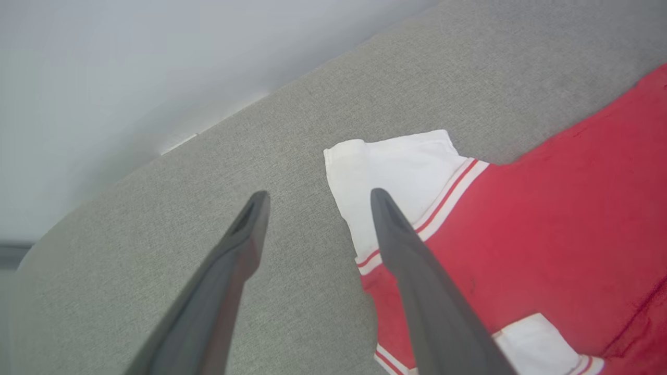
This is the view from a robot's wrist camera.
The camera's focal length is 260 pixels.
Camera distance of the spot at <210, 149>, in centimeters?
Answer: 31.7 cm
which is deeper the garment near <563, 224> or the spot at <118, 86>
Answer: The spot at <118, 86>
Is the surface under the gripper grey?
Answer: Yes, the surface beneath the gripper is grey.
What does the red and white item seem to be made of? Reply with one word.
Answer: Fabric
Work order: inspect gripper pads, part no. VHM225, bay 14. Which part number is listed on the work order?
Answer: Part no. VHM225
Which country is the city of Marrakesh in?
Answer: Marrakesh is in Morocco.
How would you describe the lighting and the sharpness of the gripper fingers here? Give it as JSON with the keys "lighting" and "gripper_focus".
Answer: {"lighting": "soft and even", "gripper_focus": "blurry"}
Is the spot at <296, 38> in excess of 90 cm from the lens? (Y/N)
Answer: N
